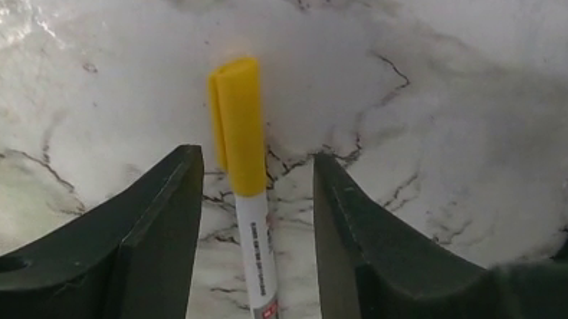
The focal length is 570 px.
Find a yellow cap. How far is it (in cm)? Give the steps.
Pixel: (237, 138)
Opposite edges: (214, 129), (261, 126)
Apparent size = √((261 - 214)² + (129 - 126)²) = 47 px
Actual size ≈ 1.4 cm
Distance from the camera = focal length × actual size / apparent size = 570 × 1.4 / 47 = 17.0 cm
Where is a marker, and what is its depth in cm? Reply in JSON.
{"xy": [235, 99], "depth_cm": 15.8}
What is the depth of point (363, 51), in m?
0.167
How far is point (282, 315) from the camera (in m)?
0.207
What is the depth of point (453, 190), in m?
0.195
